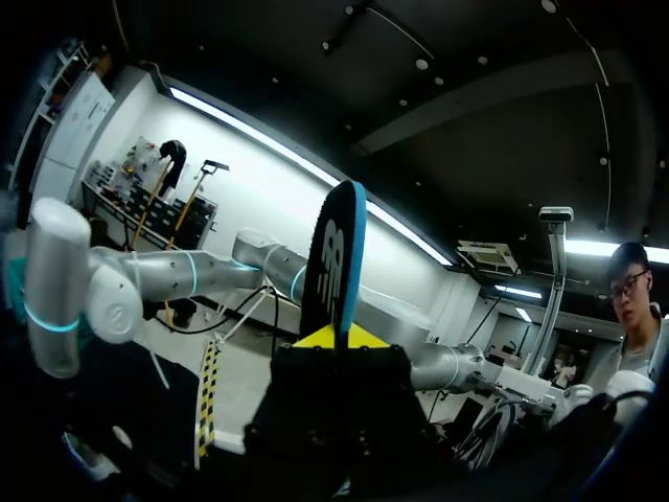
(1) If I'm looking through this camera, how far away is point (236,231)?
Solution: 286.0 centimetres.
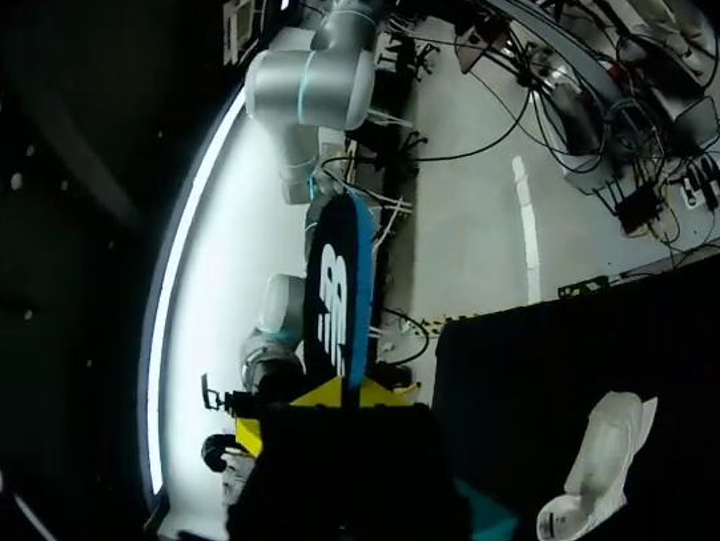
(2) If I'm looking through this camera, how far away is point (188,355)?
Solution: 266.8 centimetres.
